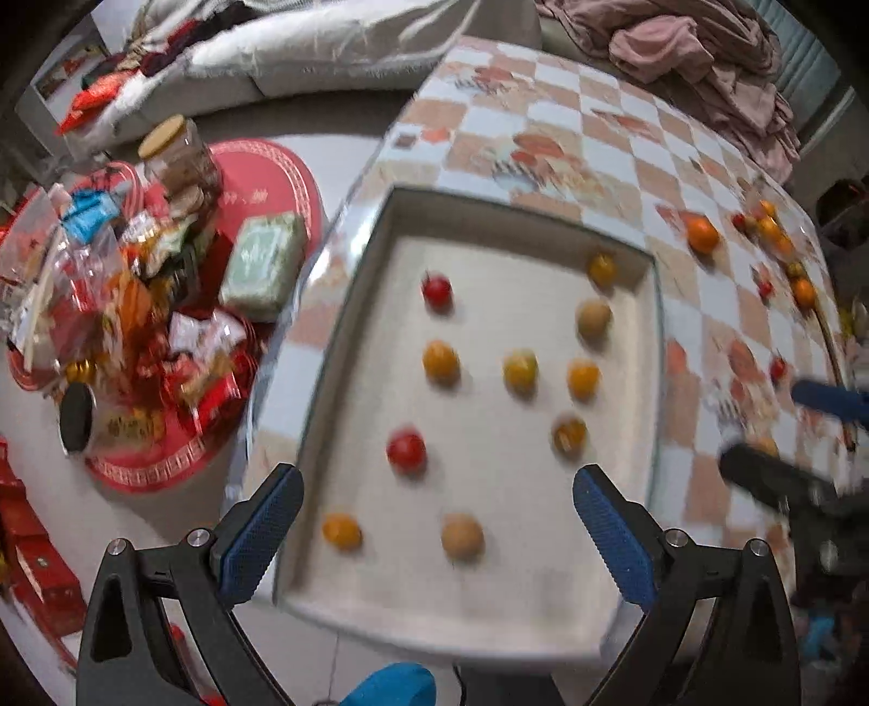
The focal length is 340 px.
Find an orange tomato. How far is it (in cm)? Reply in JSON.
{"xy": [441, 360], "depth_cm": 19.6}
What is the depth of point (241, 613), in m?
0.611
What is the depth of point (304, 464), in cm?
17.6
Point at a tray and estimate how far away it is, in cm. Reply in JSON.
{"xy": [347, 303], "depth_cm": 19.5}
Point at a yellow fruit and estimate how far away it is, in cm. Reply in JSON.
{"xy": [340, 531], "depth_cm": 17.1}
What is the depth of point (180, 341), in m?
0.359
